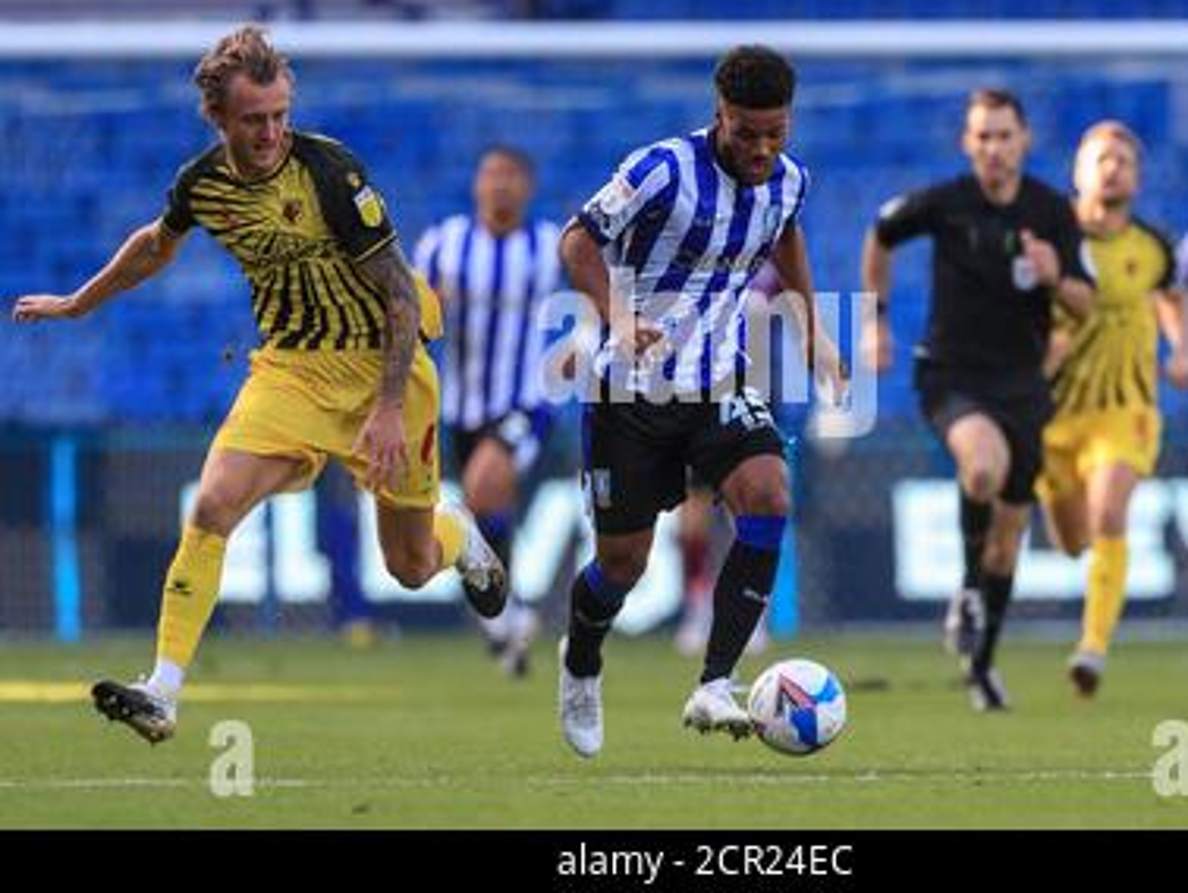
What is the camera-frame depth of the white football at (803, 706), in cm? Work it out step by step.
Edge pixels: (746, 706), (848, 706)
Real size parallel to the image plane ≈ 26.3 cm
Size in the image = 848 - 746 = 102 px
Focal length ≈ 3570 px
Distance from the camera = focal length × real size / size in the image = 3570 × 26.3 / 102 = 920.5 cm
